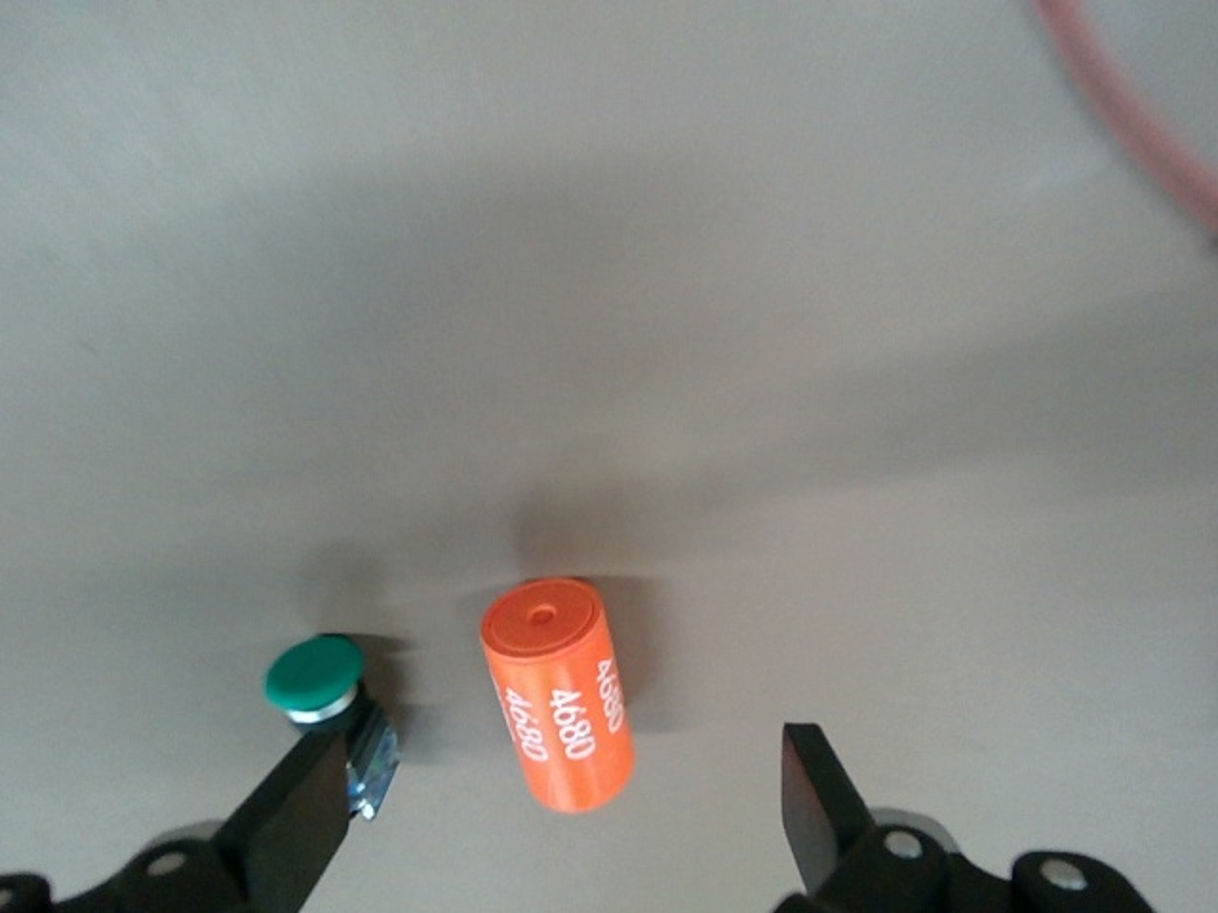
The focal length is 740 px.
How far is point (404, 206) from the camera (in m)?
0.23
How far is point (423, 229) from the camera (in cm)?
23.0
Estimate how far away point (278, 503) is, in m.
0.29
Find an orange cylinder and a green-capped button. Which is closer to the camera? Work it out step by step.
Orange cylinder: at (547, 645), depth ≈ 26.0 cm
Green-capped button: at (318, 670), depth ≈ 30.3 cm
Compare the depths: 26.0 < 30.3
Answer: orange cylinder
